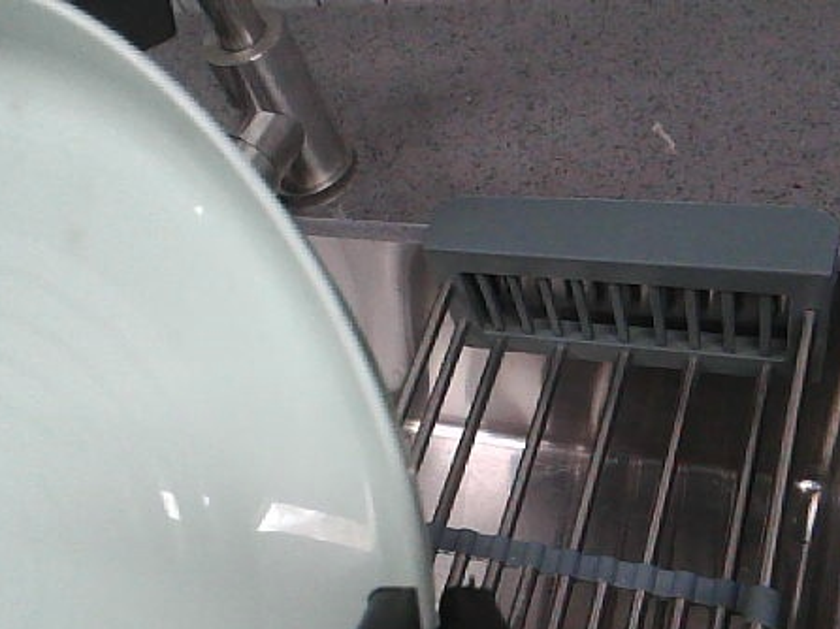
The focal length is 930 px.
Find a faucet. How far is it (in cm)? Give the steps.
Location: (290, 142)
Opposite edges: (239, 110), (309, 74)
Size in the image = sqrt((309 - 239)^2 + (110 - 74)^2) = 79 px
Actual size: about 4.0 cm
Distance = focal length * actual size / size in the image = 930 * 4.0 / 79 = 47.1 cm
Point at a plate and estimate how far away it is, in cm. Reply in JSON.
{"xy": [123, 494], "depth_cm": 16.1}
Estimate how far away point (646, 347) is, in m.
0.473
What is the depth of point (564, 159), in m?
0.481
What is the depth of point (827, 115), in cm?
44.5
